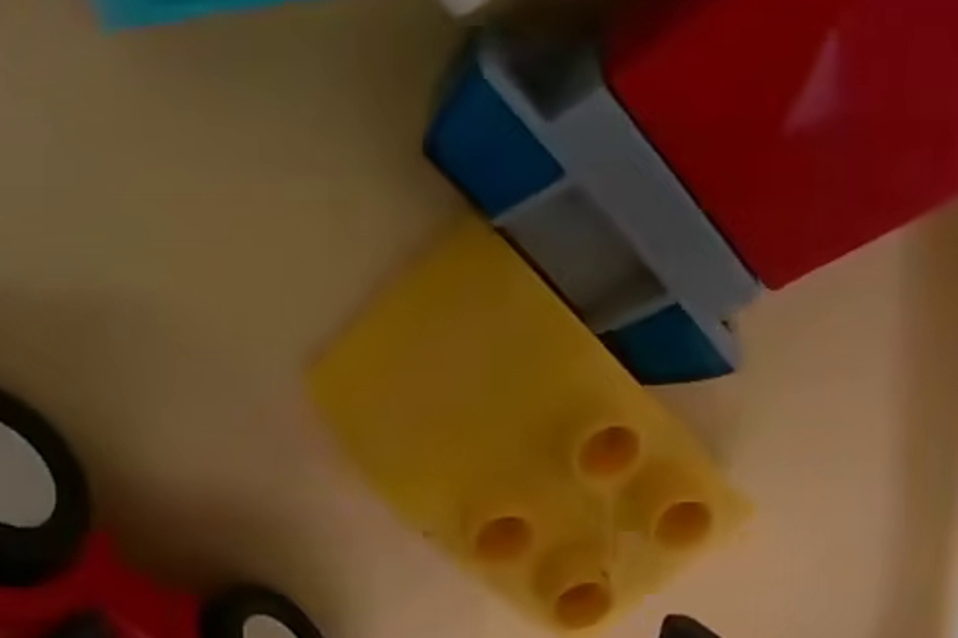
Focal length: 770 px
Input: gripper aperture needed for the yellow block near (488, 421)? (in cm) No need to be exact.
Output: The breadth of the yellow block near (488, 421) is about 3cm.
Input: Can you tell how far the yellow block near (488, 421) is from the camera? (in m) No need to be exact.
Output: Seen from the camera, the yellow block near (488, 421) lies at a depth of 0.09m.
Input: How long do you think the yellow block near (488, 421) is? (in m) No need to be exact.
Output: The longest side of the yellow block near (488, 421) is approximately 0.05m.
